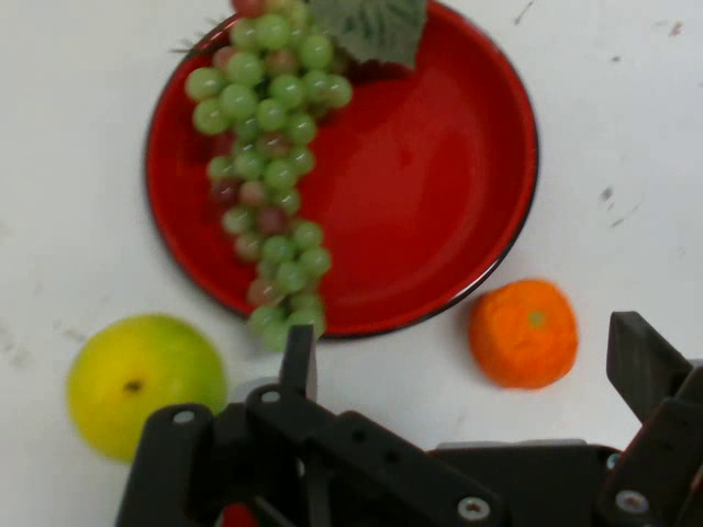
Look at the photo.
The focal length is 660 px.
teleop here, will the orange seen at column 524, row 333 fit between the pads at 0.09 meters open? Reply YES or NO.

YES.

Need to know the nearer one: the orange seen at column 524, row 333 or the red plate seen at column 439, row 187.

Pretty sure it's the orange.

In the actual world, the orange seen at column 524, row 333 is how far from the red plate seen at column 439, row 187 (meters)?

Close to 0.117 meters.

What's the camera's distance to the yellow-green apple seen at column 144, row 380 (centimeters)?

Somewhere near 34.0 centimeters.

